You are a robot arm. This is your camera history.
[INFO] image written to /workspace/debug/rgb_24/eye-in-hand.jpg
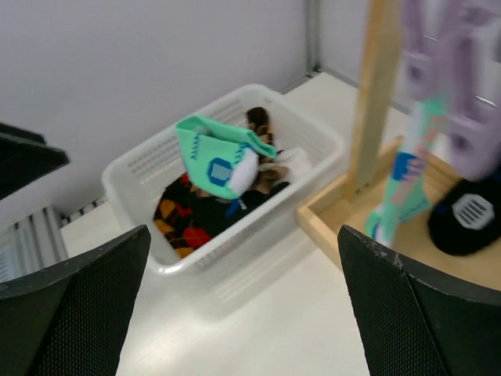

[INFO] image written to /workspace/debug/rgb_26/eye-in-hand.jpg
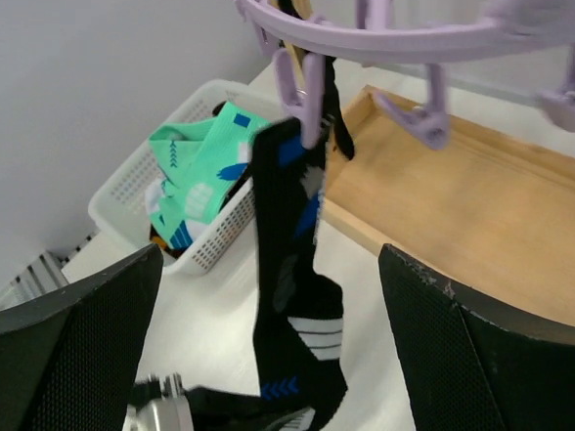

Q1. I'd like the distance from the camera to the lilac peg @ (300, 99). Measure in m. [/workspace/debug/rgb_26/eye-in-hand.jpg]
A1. 0.235 meters.

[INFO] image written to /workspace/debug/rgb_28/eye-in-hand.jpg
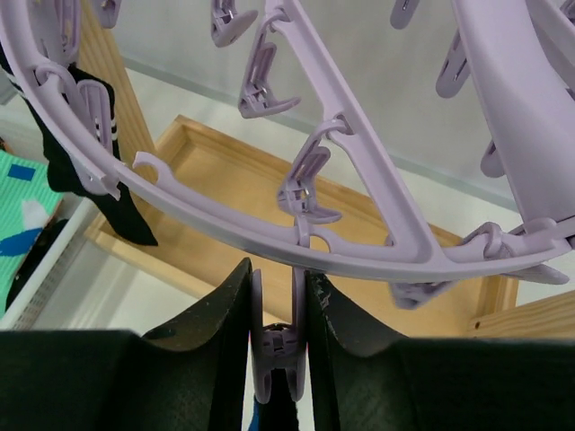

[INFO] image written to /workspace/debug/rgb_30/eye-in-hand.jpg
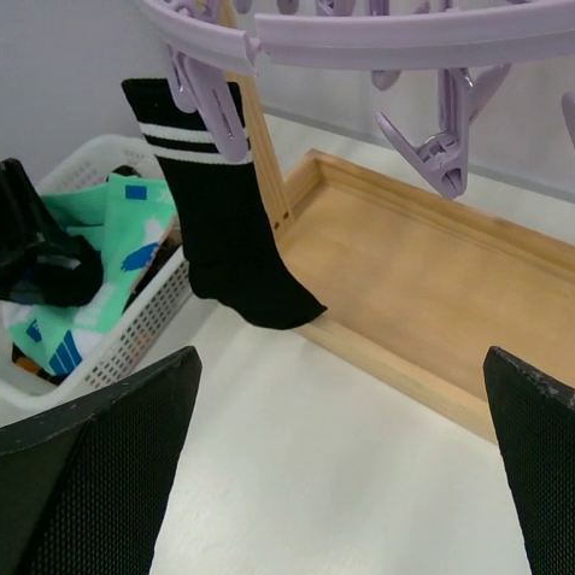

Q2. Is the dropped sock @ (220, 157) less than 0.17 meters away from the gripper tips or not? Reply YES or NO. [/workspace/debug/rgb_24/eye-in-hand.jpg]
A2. NO.

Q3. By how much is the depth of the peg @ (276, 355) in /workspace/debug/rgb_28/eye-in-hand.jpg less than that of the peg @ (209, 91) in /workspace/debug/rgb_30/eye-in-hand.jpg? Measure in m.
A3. 0.098 meters.

